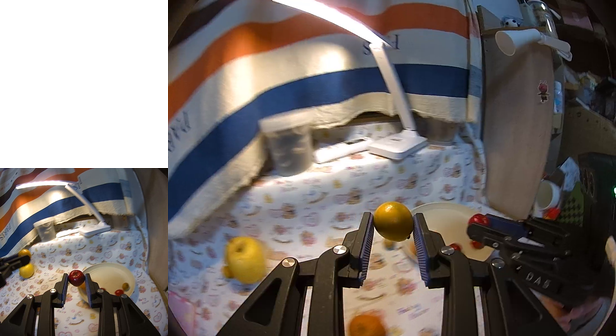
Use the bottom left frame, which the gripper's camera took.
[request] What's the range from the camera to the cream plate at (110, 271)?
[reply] Looks like 11.6 in.
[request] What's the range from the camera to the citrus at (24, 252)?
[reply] Looks like 4.7 in.
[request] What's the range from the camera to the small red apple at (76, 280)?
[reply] Looks like 4.3 in.
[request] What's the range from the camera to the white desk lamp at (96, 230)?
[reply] Looks like 11.6 in.
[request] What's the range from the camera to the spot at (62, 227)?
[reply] Looks like 16.4 in.
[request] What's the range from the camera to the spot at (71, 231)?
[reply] Looks like 14.2 in.
